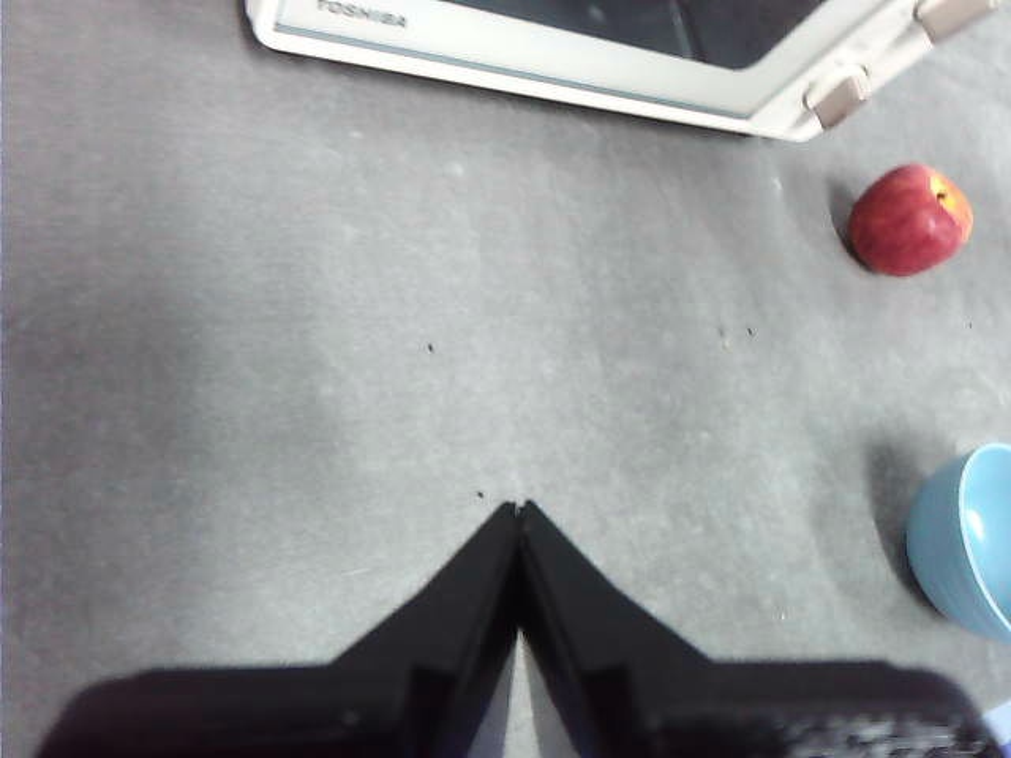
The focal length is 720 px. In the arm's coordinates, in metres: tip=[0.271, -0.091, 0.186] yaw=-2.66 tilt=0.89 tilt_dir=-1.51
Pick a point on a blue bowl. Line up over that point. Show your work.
Blue bowl: pixel (959, 520)
Spot straight below the gripper: (313, 624)
Offset right in the picture ≈ 0.329 m
Offset up in the picture ≈ 0.063 m
Picture right, in the arm's axes = (cos(yaw), sin(yaw)) = (cos(-2.66), sin(-2.66)) = (-0.886, -0.463)
Picture up, in the arm's axes = (-sin(yaw), cos(yaw)) = (0.463, -0.886)
Move = offset right × picture right + offset up × picture up = 0.329 × (-0.886, -0.463) + 0.063 × (0.463, -0.886) = (-0.262, -0.208) m
New position = tip + move = (0.271, -0.091) + (-0.262, -0.208) = (0.009, -0.299) m
Length of the move = √((-0.262)² + (-0.208)²) = 0.335 m
Lined up to begin with (within 0.02 m)? 0.335 ≥ 0.02, so no
